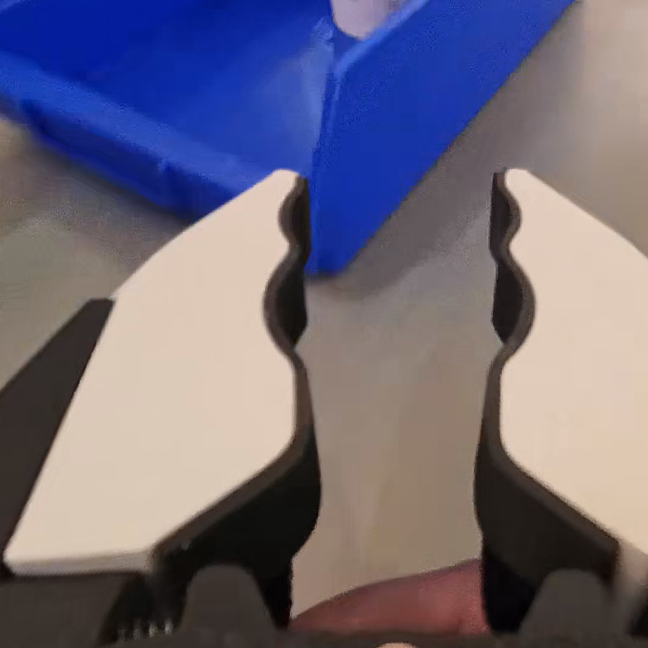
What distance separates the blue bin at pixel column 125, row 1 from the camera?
Estimated at 0.338 metres.
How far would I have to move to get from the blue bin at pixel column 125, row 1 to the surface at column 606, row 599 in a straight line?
Roughly 0.362 metres.
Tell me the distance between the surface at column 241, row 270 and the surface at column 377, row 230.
~0.176 metres
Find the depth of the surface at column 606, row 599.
About 0.060 metres.
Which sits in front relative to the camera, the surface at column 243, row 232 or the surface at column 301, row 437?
The surface at column 301, row 437 is nearer.
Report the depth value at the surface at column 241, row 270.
Approximately 0.099 metres.
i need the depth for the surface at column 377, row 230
Around 0.269 metres.
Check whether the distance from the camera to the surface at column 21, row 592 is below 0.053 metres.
no
